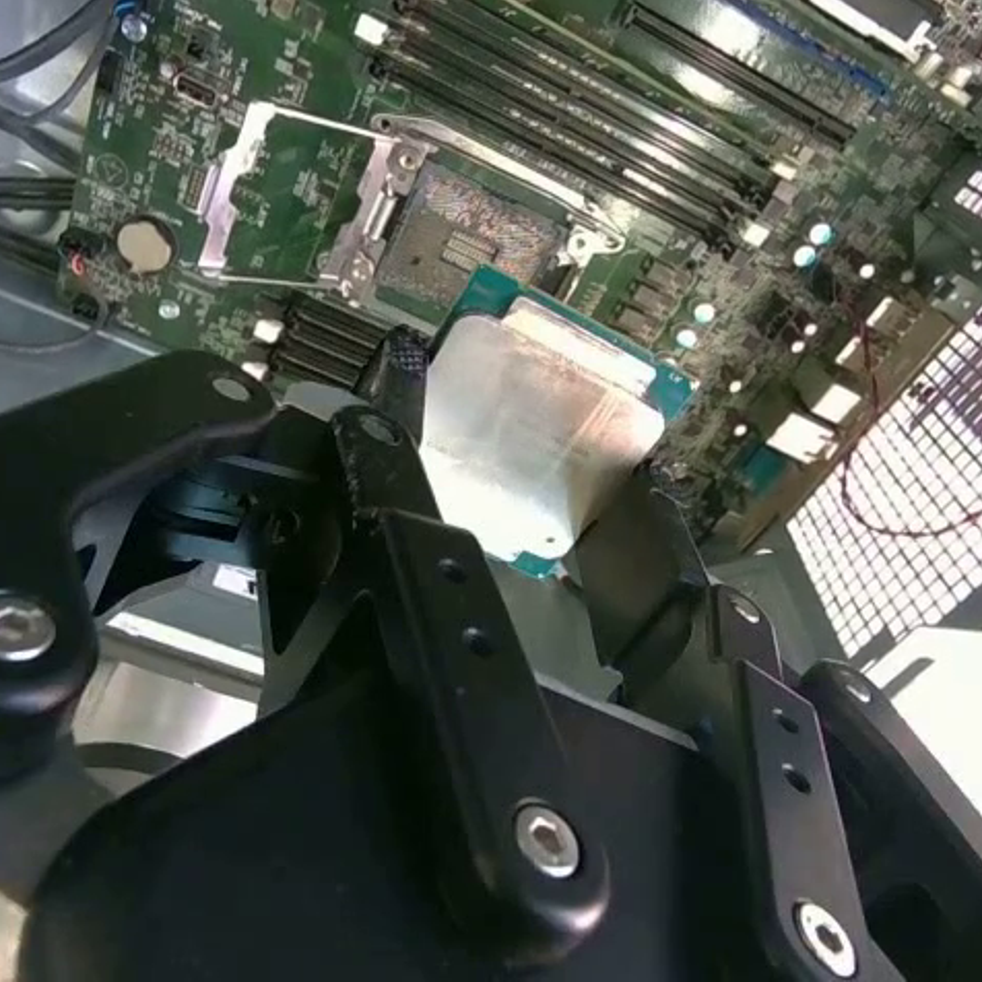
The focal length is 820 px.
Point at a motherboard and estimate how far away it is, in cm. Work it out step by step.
Position in the image: (704, 168)
Edges: (67, 262), (912, 262)
Size in pixels = 912 − 67 = 845 px
Actual size ≈ 31.7 cm
Distance from the camera = focal length × actual size ÷ size in pixels = 820 × 31.7 ÷ 845 = 30.8 cm
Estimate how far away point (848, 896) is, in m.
0.07
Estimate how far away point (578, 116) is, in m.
0.28
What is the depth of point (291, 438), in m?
0.11
